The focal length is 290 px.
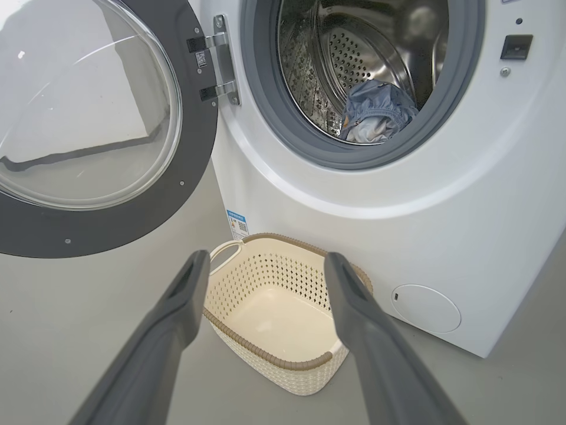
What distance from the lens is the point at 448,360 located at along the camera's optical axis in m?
0.475

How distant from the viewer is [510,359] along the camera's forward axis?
0.470 m

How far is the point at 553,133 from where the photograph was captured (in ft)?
0.889

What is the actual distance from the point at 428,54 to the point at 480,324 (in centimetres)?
50.4

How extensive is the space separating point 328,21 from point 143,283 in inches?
28.70

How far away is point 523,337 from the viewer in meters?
0.499

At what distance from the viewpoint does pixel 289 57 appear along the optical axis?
22.99 inches

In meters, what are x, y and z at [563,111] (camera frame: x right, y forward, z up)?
(0.242, 0.259, 0.087)

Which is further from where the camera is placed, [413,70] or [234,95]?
[413,70]

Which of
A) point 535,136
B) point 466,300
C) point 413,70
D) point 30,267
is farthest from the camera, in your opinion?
point 30,267

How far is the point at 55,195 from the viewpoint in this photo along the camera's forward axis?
14.38 inches

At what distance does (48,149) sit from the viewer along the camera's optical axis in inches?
13.52

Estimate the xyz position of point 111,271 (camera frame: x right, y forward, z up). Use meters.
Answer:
(-0.456, 0.736, -0.157)

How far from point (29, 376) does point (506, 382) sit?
0.824 metres

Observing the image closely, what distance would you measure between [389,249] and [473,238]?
4.45 inches

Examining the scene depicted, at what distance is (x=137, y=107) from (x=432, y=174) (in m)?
0.407

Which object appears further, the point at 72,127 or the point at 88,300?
the point at 88,300

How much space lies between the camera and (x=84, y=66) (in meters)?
0.335

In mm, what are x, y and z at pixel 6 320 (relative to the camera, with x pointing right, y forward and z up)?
(-663, 624, -260)

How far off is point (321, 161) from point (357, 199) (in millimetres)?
82

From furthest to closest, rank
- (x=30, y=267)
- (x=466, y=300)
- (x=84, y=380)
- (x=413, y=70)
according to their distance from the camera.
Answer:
(x=30, y=267) → (x=413, y=70) → (x=84, y=380) → (x=466, y=300)

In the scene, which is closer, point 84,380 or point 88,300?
point 84,380

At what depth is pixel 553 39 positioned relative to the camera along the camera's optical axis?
24.6 cm
